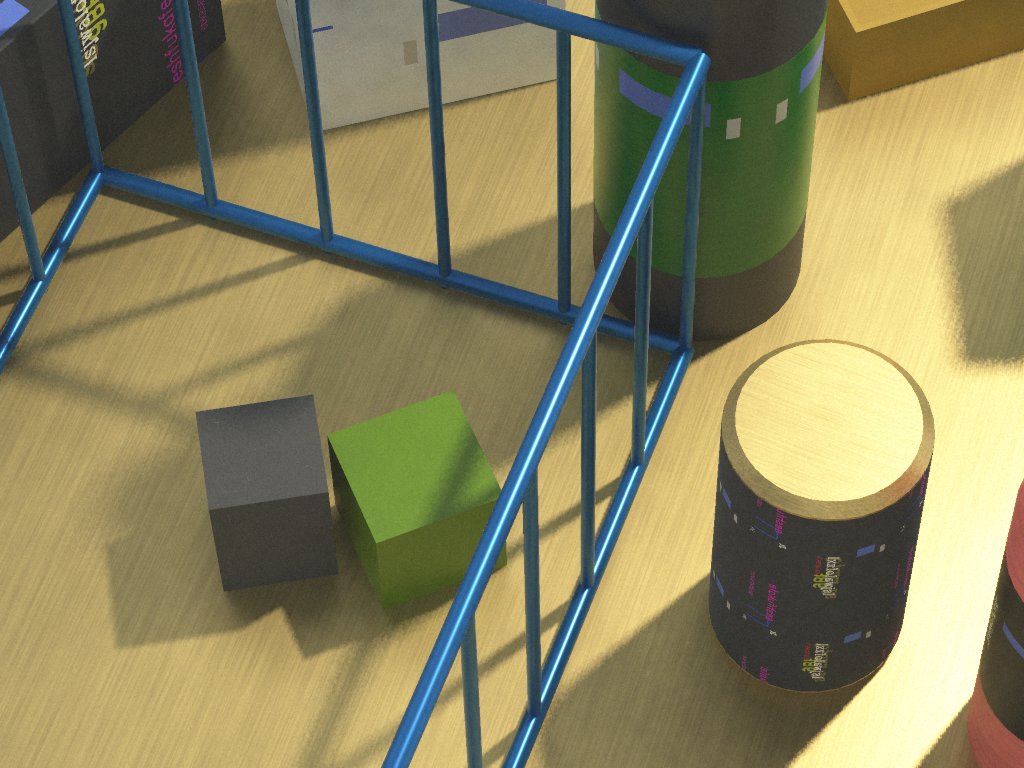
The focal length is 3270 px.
Prompt: Tell me how far into the scene the can at <817, 513> sits, measured from the camera. Roughly is fine.
Response: 39 in

Prompt: What's the depth of the block at <267, 492> in this frame? Roughly is fine.
Response: 42 in

Prompt: Camera distance of the cube at <413, 496>? Roughly is fine.
Response: 43 in

